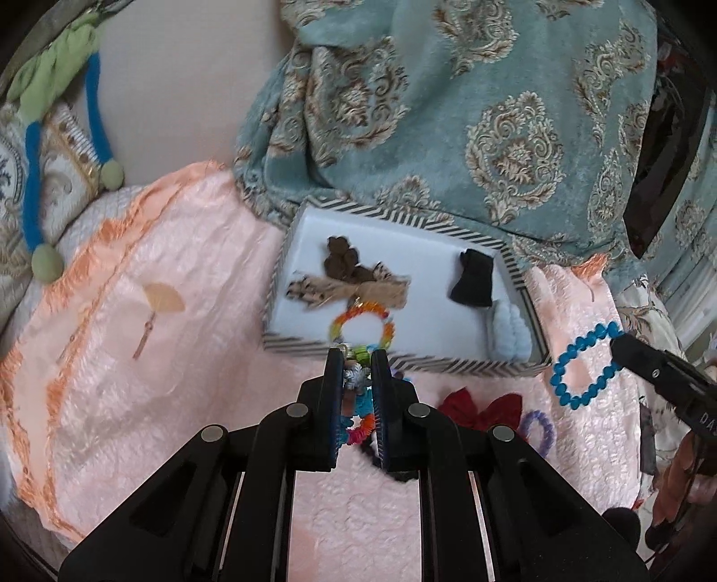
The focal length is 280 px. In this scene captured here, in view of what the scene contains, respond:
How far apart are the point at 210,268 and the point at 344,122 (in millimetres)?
301

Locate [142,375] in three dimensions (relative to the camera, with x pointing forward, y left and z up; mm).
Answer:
(209, 215, -83)

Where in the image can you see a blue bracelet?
(583, 367)

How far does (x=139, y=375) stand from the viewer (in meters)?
0.208

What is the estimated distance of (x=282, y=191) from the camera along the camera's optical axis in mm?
389

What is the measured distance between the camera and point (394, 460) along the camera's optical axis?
0.207 ft

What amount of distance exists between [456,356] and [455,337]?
25 mm

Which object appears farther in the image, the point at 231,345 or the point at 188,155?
the point at 188,155

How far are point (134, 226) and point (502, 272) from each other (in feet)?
1.984

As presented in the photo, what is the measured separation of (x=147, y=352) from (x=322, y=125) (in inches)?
14.70

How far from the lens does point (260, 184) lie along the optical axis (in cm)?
38.6

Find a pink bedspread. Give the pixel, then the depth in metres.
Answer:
[135,358], 0.218 metres

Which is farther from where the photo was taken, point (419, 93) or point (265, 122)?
point (265, 122)

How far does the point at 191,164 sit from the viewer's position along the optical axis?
448 mm

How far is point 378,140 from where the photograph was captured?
38.1 cm

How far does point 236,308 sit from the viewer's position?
263mm

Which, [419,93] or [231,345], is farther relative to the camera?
[419,93]

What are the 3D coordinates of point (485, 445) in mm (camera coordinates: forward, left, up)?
(64, -37, -43)

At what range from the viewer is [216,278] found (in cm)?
30.7
